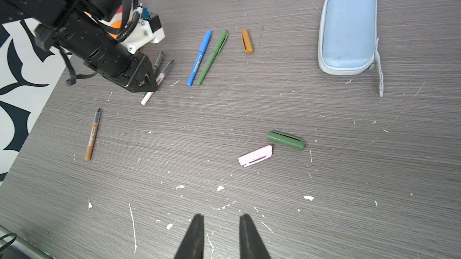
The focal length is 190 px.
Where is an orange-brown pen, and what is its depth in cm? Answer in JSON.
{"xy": [93, 133], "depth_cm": 45.8}
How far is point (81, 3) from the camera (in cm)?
26.4
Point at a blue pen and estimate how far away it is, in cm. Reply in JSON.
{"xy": [199, 57], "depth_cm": 44.0}
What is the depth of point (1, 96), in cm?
54.2
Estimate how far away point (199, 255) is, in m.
0.074
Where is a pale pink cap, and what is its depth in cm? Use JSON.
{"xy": [256, 155], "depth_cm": 31.8}
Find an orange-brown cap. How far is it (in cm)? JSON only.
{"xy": [247, 41], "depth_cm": 41.3}
